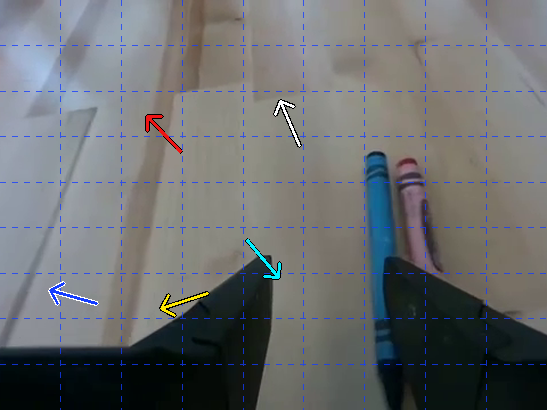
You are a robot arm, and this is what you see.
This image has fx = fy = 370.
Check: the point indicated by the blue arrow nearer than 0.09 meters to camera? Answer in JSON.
{"result": false}
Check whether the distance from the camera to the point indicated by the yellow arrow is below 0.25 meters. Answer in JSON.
{"result": true}
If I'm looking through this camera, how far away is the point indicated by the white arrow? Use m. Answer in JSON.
{"result_m": 0.185}
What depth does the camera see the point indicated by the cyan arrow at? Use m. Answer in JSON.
{"result_m": 0.126}
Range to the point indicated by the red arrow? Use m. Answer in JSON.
{"result_m": 0.195}
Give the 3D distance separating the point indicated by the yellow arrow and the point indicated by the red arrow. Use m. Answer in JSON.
{"result_m": 0.110}
